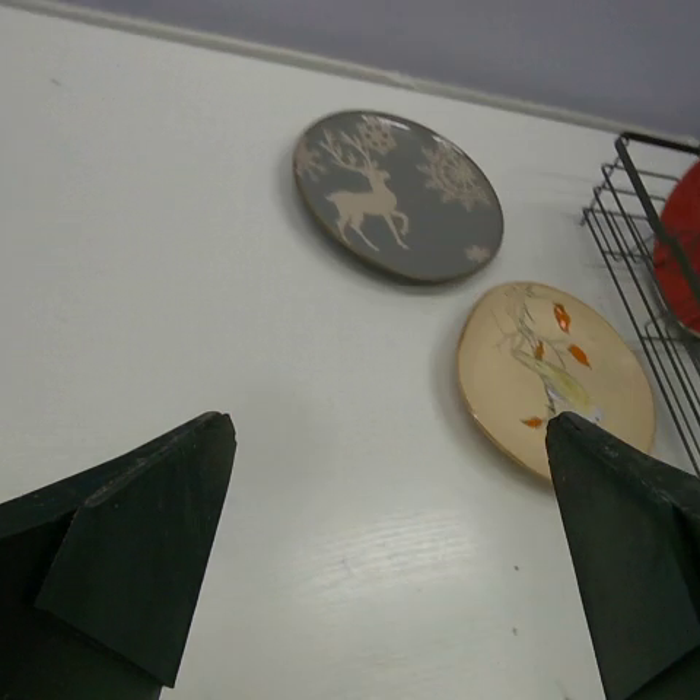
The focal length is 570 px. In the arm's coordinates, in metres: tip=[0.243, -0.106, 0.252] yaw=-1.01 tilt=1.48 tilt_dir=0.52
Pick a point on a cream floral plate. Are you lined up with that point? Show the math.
Cream floral plate: pixel (540, 356)
Where the gripper would land, going straight down: (254, 595)
Gap right in the picture ~ 0.222 m
Gap up in the picture ~ 0.216 m
Picture right, in the arm's axes = (cos(yaw), sin(yaw)) = (cos(-1.01), sin(-1.01)) = (0.532, -0.847)
Picture up, in the arm's axes = (-sin(yaw), cos(yaw)) = (0.847, 0.532)
Move = gap right * picture right + gap up * picture up = 0.222 * (0.532, -0.847) + 0.216 * (0.847, 0.532) = (0.301, -0.073) m
Target = tip + move = (0.243, -0.106) + (0.301, -0.073) = (0.544, -0.179) m
Distance to move = sqrt(0.301**2 + (-0.073)**2) = 0.310 m
Lined up (within 0.02 m)? 0.310 >= 0.02, so no
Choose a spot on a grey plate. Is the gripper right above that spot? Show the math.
Grey plate: pixel (387, 185)
Where the gripper would land, going straight down: (254, 595)
Gap right in the picture ~ 0.071 m
Gap up in the picture ~ 0.374 m
Picture right, in the arm's axes = (cos(yaw), sin(yaw)) = (cos(-1.01), sin(-1.01)) = (0.532, -0.847)
Picture up, in the arm's axes = (-sin(yaw), cos(yaw)) = (0.847, 0.532)
Move = gap right * picture right + gap up * picture up = 0.071 * (0.532, -0.847) + 0.374 * (0.847, 0.532) = (0.355, 0.139) m
Target = tip + move = (0.243, -0.106) + (0.355, 0.139) = (0.598, 0.033) m
Distance to move = sqrt(0.355**2 + 0.139**2) = 0.381 m
Lined up (within 0.02 m)? 0.381 >= 0.02, so no
